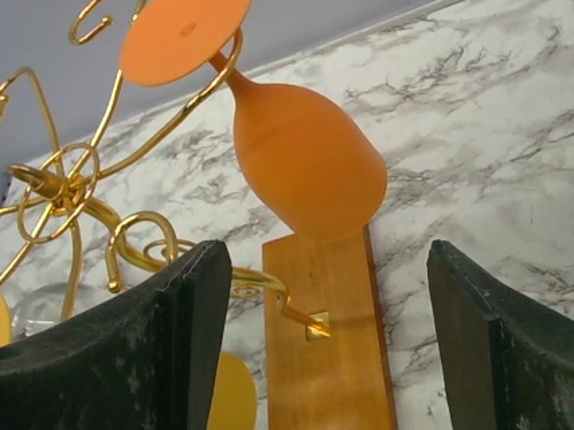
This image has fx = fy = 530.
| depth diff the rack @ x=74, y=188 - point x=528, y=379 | 22.1 cm |
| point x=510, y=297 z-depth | 9.6 cm |
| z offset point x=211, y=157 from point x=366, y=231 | 18.5 cm |
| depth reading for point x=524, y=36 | 54.3 cm |
